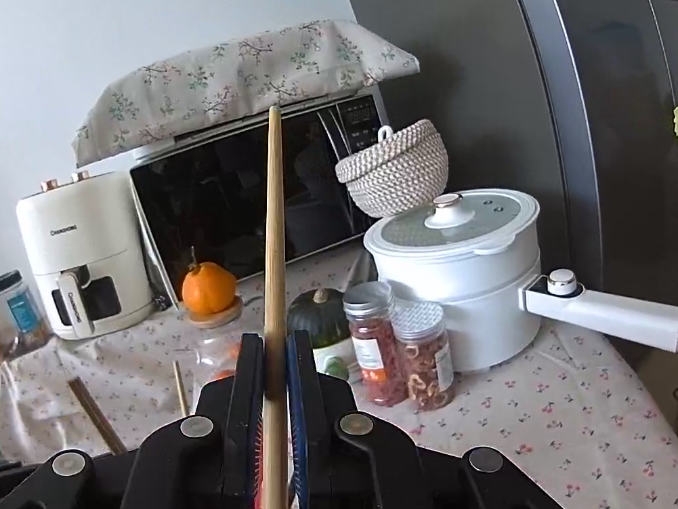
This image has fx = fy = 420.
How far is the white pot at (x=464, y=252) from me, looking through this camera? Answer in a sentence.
From the lens, the white pot at (x=464, y=252) is about 40.1 cm away.
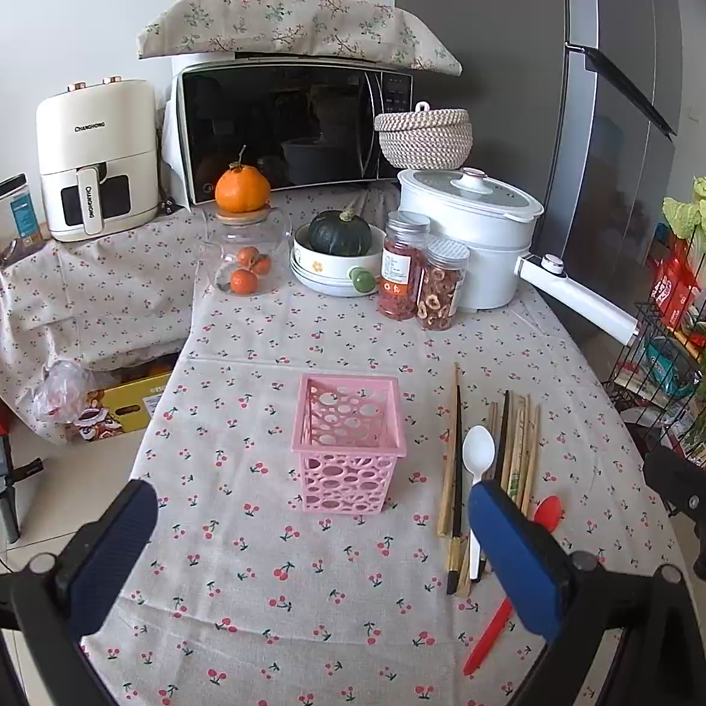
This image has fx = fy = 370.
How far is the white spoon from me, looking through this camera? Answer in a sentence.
From the lens, the white spoon is about 33.9 cm away.
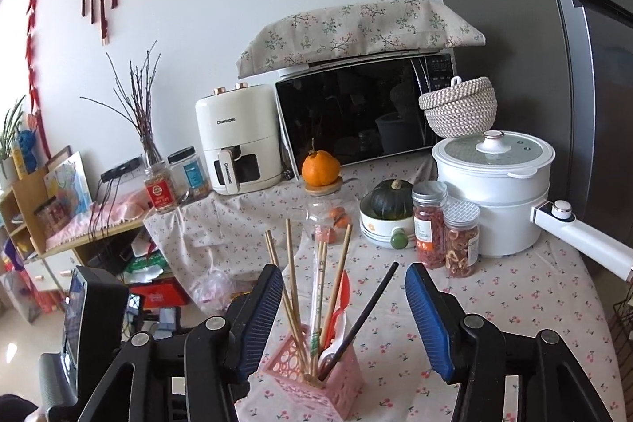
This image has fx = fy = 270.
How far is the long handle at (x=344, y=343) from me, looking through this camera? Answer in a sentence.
From the lens, the long handle at (x=344, y=343) is about 21.6 cm away.
